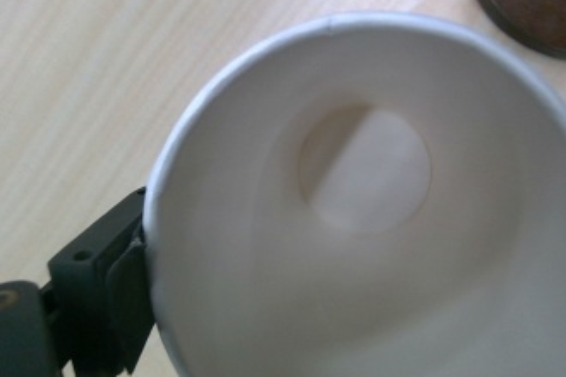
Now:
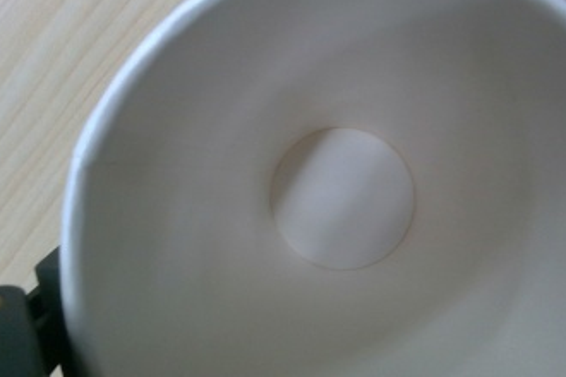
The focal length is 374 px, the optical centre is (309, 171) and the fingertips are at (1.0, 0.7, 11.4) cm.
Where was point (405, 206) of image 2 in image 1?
[423, 182]
